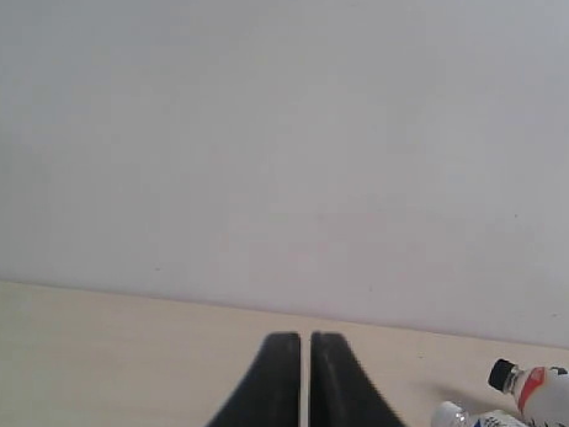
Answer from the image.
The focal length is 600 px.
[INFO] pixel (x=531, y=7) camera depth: 624 millimetres.
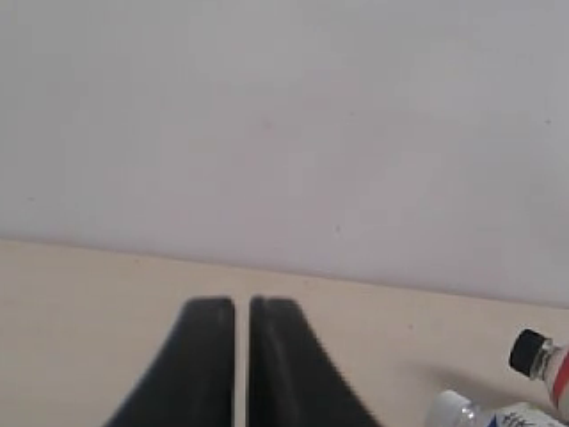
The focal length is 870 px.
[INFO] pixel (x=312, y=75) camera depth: 671 millimetres.
